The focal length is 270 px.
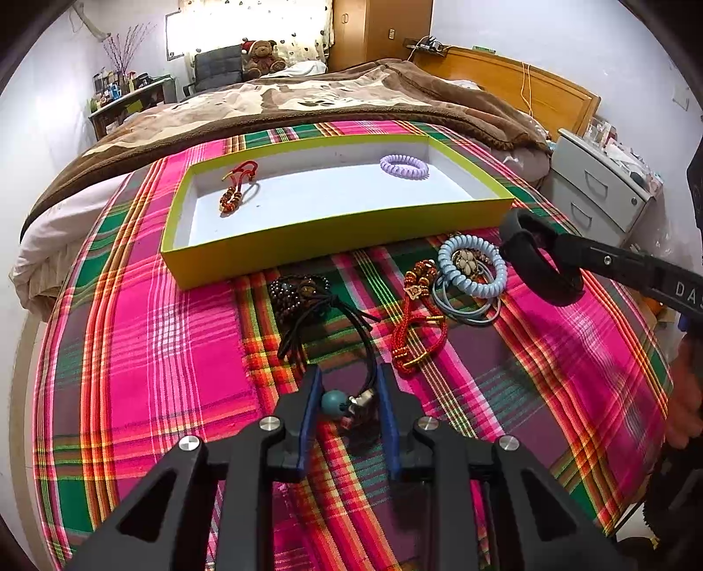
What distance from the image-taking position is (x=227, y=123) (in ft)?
1.402

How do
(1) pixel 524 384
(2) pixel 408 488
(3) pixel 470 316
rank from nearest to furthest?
(2) pixel 408 488 < (1) pixel 524 384 < (3) pixel 470 316

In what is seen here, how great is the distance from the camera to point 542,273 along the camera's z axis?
9.9 cm

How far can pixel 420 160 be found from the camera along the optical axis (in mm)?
273

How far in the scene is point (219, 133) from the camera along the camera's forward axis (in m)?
0.419

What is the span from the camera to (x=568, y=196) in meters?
0.660

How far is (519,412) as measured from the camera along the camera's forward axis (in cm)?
11.6

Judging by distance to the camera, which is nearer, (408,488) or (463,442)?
(463,442)

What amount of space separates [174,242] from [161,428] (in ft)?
0.392

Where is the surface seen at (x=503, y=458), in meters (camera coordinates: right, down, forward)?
(0.044, 0.044, 0.057)

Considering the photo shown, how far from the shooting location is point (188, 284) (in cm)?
15.3

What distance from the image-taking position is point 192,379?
122 millimetres

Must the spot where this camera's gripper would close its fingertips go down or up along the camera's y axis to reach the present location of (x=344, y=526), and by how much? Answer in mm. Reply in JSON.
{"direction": "down", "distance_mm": 59}

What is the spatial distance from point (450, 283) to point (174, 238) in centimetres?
19.1

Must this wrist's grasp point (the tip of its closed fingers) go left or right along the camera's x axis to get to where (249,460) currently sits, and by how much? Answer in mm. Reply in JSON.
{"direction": "left", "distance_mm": 26}

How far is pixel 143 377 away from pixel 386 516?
145 millimetres

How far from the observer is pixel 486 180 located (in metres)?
0.221

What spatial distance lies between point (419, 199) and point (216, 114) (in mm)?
848

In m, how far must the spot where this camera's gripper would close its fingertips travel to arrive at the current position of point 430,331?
0.054

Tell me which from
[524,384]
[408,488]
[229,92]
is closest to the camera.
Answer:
[408,488]

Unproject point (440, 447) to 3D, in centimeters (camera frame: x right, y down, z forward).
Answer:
(2.6, 4.1, 6.5)

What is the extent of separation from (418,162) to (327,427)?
0.283 meters

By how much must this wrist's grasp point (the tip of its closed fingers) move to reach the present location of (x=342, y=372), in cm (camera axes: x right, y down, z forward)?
(-0.2, 0.0, 0.1)

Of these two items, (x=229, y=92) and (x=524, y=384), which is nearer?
(x=524, y=384)

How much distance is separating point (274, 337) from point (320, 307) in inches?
1.17

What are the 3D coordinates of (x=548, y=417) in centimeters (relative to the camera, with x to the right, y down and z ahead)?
(11.5, 6.6, 11.2)

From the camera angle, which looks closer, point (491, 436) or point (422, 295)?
point (491, 436)
